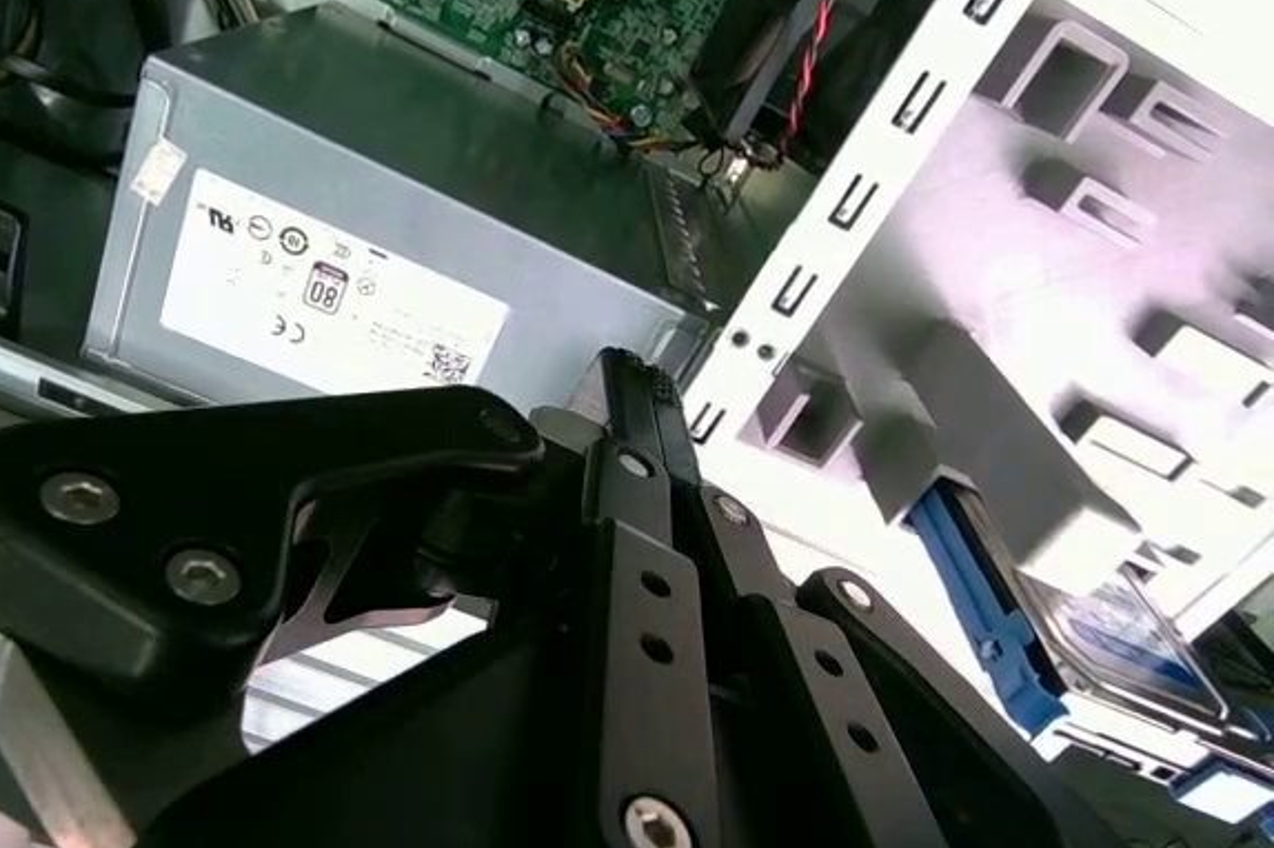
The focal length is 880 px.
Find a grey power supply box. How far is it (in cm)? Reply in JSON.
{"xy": [349, 218], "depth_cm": 20.2}
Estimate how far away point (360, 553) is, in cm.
10.5
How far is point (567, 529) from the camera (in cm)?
11.0
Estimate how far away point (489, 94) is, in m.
0.308
